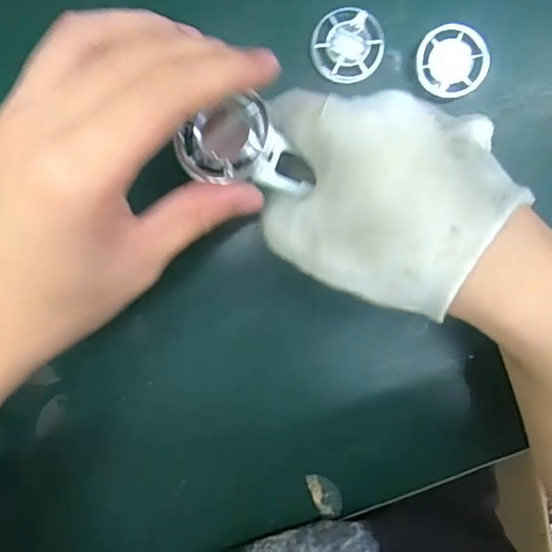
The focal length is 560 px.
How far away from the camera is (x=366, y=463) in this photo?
34.1 centimetres

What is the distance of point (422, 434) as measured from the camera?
0.33m

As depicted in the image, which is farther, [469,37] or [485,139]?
[469,37]

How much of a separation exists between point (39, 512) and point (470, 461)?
271 mm

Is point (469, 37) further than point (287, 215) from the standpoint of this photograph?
Yes

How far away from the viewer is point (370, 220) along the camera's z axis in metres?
0.21

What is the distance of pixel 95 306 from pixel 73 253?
0.081 feet

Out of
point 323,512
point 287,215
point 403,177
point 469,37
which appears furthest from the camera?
point 323,512

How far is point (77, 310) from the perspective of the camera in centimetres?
19.8

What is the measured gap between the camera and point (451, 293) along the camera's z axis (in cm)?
21.3

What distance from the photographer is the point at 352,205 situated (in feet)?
0.71

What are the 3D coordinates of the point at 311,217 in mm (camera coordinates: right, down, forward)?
(14, -24, 228)

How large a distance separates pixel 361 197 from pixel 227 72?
0.07 m

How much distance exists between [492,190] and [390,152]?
0.142 ft

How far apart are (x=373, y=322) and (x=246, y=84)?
19.1 centimetres

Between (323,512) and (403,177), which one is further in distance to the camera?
(323,512)

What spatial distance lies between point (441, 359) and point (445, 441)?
50mm

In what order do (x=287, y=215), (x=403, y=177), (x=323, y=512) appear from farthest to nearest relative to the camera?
(x=323, y=512), (x=287, y=215), (x=403, y=177)

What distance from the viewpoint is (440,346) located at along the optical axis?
0.33m

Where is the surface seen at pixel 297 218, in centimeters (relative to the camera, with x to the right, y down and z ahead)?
(0.9, -2.4, 23.2)

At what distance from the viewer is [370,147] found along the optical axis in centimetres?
21.2

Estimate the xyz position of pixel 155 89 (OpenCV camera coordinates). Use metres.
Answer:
(-0.038, -0.058, 0.175)

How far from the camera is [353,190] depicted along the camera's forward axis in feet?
0.71
